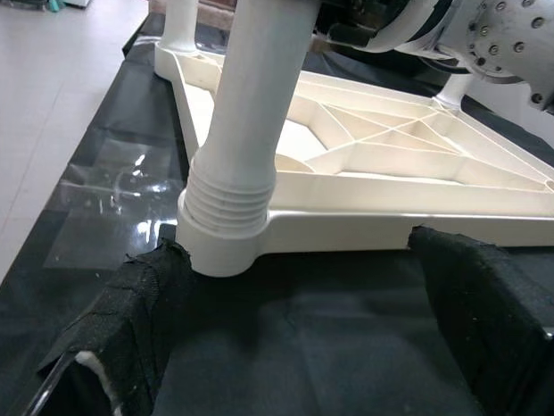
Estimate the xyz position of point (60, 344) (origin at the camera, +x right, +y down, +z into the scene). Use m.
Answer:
(-0.036, 0.023, 0.060)

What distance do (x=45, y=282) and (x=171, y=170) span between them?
128 millimetres

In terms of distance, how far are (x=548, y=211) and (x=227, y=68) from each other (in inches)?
13.11

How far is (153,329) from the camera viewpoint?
75 mm

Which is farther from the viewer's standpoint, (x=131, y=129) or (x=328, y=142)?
(x=328, y=142)

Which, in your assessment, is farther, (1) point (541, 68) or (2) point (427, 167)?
(2) point (427, 167)

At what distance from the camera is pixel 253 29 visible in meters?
0.146

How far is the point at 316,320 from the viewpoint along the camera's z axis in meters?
0.199

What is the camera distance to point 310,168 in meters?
0.258

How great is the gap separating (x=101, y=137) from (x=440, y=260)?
0.285 meters

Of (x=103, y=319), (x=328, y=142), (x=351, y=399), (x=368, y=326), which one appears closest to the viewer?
(x=103, y=319)

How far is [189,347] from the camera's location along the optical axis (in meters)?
0.167

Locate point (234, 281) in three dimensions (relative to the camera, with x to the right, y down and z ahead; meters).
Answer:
(-0.024, 0.042, 0.205)

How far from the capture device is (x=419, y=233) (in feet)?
0.335

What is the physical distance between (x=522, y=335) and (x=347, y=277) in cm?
17.4

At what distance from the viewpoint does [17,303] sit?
16.3 cm

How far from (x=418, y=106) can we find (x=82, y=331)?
22.22 inches

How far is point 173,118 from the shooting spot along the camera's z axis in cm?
35.4

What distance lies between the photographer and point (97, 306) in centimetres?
6.7

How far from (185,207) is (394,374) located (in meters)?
0.140

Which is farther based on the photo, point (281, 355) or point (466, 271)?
point (281, 355)

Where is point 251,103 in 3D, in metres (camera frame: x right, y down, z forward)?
(-0.012, -0.047, 0.160)

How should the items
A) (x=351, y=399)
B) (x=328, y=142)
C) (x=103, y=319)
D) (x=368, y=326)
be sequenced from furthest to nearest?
(x=328, y=142) → (x=368, y=326) → (x=351, y=399) → (x=103, y=319)
